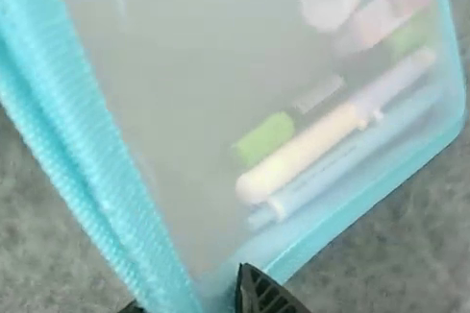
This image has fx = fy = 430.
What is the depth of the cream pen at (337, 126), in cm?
19.3
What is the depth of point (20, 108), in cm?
9.1
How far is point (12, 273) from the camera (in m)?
0.191
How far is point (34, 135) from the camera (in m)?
0.093
